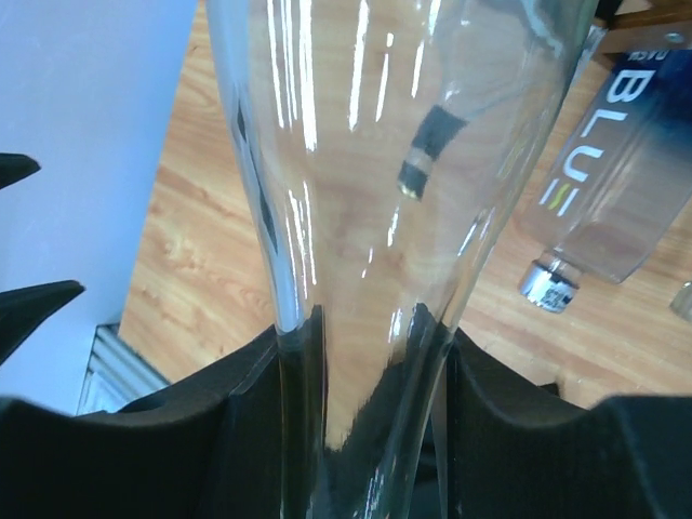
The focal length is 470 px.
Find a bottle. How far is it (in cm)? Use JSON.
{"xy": [675, 102], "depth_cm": 24.7}
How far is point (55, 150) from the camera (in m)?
0.586
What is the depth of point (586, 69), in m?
0.362
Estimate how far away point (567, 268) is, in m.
0.290
